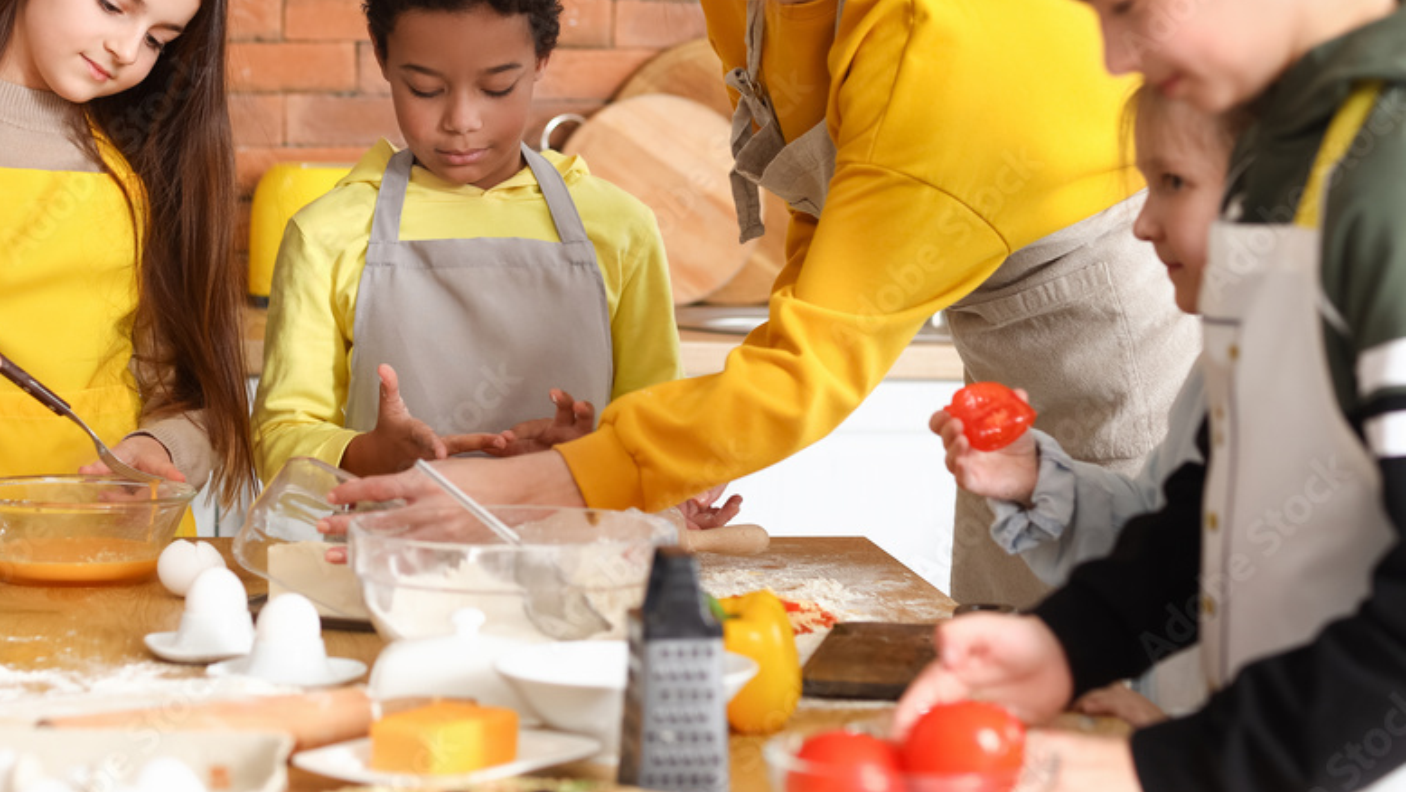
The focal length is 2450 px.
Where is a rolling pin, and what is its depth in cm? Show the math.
Pixel: (244, 713)
Opposite edges: (42, 720), (367, 713)
Apparent size = sqrt((367 - 42)**2 + (720 - 713)**2) = 325 px
True size ~ 23.6 cm
Distance from the camera = focal length * true size / apparent size = 2450 * 23.6 / 325 = 177.9 cm
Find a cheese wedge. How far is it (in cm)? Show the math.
Pixel: (443, 738)
Opposite edges: (371, 745), (519, 731)
Apparent size = sqrt((519 - 371)**2 + (745 - 731)**2) = 149 px
True size ~ 10.2 cm
Distance from the camera = focal length * true size / apparent size = 2450 * 10.2 / 149 = 167.7 cm
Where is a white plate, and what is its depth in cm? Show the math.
Pixel: (524, 758)
Opposite edges: (290, 762), (600, 747)
Apparent size = sqrt((600 - 290)**2 + (762 - 747)**2) = 310 px
True size ~ 21.9 cm
Distance from the camera = focal length * true size / apparent size = 2450 * 21.9 / 310 = 173.1 cm
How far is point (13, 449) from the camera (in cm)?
283.4
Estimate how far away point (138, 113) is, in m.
2.959
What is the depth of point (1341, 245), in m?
1.587
